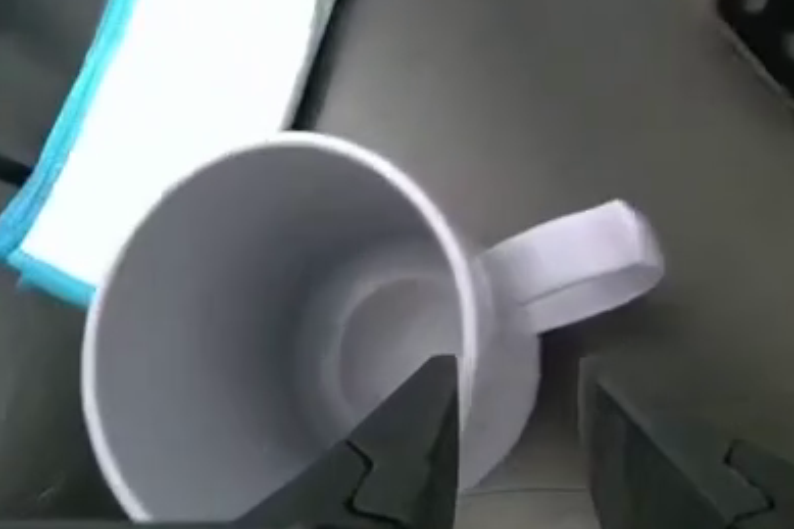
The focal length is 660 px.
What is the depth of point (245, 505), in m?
0.150
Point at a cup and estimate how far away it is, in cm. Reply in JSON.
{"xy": [299, 278], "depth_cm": 19.1}
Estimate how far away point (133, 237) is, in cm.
13.8
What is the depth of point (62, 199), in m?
0.247
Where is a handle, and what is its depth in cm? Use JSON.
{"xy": [580, 264], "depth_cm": 12.4}
